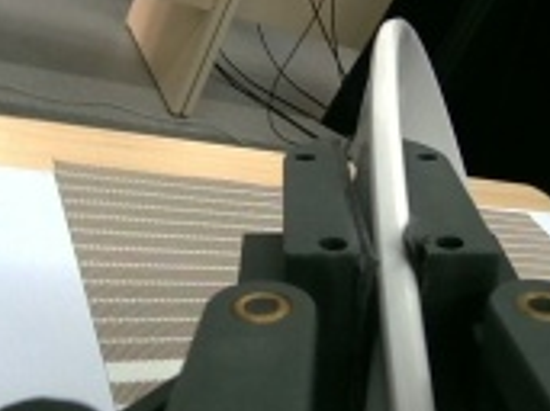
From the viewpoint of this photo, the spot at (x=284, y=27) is 1.875 meters away.
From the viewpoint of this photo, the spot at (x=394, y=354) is 0.077 meters away.
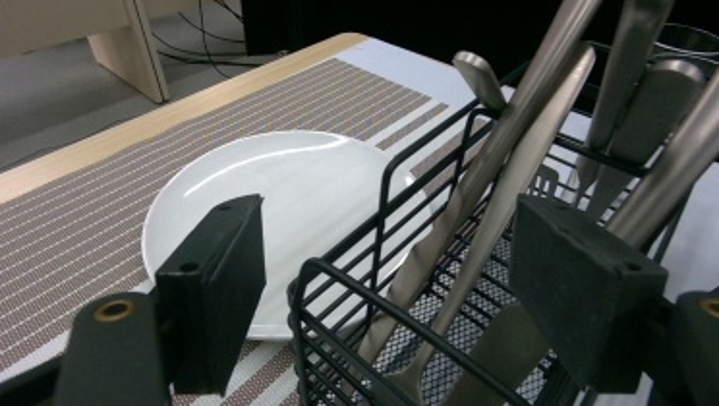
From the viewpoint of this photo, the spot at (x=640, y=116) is 0.117 meters away.
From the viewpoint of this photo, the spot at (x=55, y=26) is 1.307 meters away.
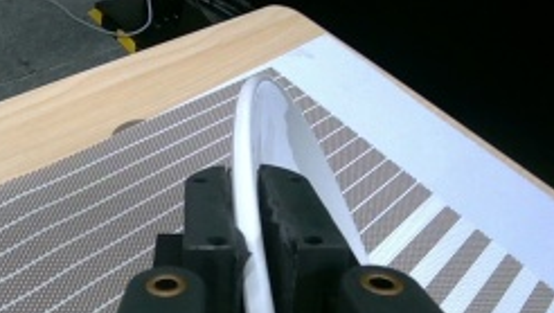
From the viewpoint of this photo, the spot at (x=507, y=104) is 1.053 meters away.
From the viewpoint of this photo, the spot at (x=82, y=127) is 0.300 meters away.
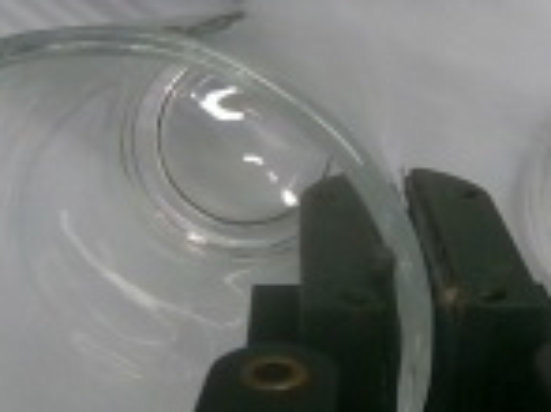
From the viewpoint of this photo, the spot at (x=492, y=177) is 0.200 meters away.
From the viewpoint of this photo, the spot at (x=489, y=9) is 0.202 meters away.
